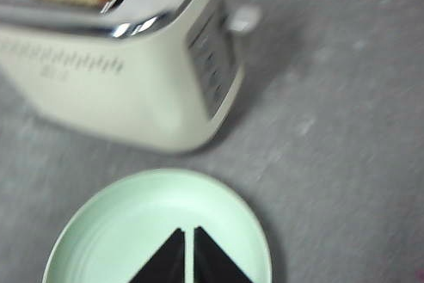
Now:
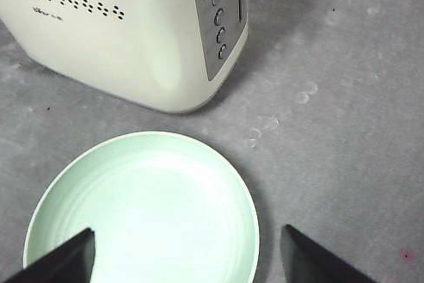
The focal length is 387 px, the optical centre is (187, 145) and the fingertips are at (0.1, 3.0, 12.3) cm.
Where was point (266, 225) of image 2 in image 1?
[278, 254]
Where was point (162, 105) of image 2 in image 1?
[166, 146]
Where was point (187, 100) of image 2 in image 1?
[190, 140]
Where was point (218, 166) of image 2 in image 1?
[224, 199]
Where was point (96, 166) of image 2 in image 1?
[107, 208]
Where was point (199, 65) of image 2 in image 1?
[198, 107]
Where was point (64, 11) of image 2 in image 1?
[68, 71]
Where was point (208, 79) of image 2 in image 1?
[208, 119]
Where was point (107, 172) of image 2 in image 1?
[117, 213]
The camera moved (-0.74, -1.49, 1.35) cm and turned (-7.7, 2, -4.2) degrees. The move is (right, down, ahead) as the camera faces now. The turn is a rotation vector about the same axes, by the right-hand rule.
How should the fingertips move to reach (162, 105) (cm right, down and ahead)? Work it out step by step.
In image 1: (166, 146)
Lens distortion: small
With the camera's turn undone = (166, 146) rotated by (7.7, -2, 4.2) degrees = (154, 92)
Shift in y = 92 - 105 = -13 px
Pixels from centre = 92 - 145 = -53 px
Depth = (focal length * move down - pixels from centre * move ahead) / shift = (387 * (-1.49) - (-53) * 1.35) / (-13) = (-576.63 - (-71.55)) / (-13) = -505.08 / (-13) = 38.9 cm
Right of the camera = (x - centre x) * depth / focal length = (162 - 187) * 38.9 / 387 = -2.5 cm
Down from the camera = (y - centre y) * depth / focal length = (105 - 145) * 38.9 / 387 = -4.0 cm
Offset = (right, down, depth) - fingertips = (-2.5, -4.0, 38.9) - (0.1, 3.0, 12.3) = (-2.6, -7.0, 26.6) cm
Between the fingers? no
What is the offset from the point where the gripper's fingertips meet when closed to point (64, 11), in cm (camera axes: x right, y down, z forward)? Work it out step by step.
In image 1: (68, 71)
Lens distortion: small
With the camera's turn undone = (68, 71) rotated by (7.7, -2, 4.2) degrees = (56, 5)
Shift in x = 56 - 64 = -8 px, too small to triangulate
Estimated depth ≈ 31.4 cm
Right of the camera = (x - centre x) * depth / focal length = (64 - 187) * 31.4 / 387 = -10.0 cm
Down from the camera = (y - centre y) * depth / focal length = (11 - 145) * 31.4 / 387 = -10.9 cm
Offset = (right, down, depth) - fingertips = (-10.0, -10.9, 31.4) - (0.1, 3.0, 12.3) = (-10.1, -13.9, 19.1) cm
Between the fingers? no
